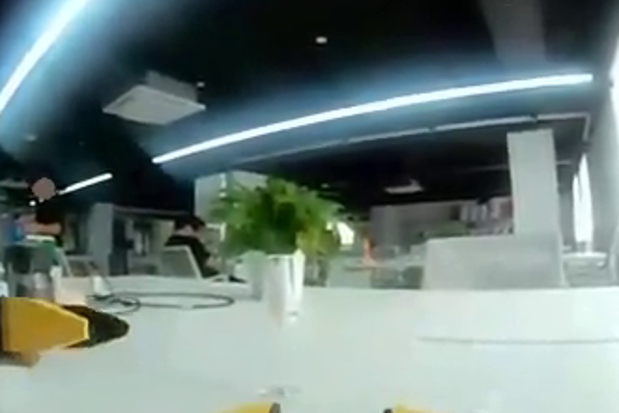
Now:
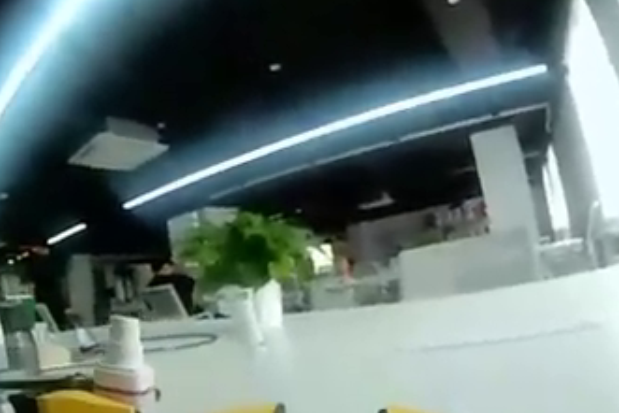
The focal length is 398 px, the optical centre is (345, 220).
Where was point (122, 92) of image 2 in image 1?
[166, 46]
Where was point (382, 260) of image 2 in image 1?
[402, 246]
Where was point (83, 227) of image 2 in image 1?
[109, 176]
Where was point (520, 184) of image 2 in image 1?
[550, 190]
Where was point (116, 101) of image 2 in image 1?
[159, 55]
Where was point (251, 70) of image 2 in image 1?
[296, 39]
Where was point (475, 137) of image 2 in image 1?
[512, 136]
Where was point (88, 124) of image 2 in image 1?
[128, 74]
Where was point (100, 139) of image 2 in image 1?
[137, 91]
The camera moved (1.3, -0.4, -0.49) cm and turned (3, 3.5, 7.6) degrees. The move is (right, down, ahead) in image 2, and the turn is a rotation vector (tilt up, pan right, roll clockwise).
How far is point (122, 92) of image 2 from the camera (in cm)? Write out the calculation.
Same point in image 1: (166, 46)
Lens distortion: too large to triangulate
Depth by eye ≈ 300.7 cm
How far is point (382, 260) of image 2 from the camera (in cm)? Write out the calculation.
Same point in image 1: (402, 246)
Lens distortion: small
With the camera's turn undone = (402, 246) rotated by (-3, -3.5, -7.6) degrees = (382, 261)
Disparity in y = 261 - 260 = 1 px, too small to triangulate
Depth by eye ≈ 551.5 cm
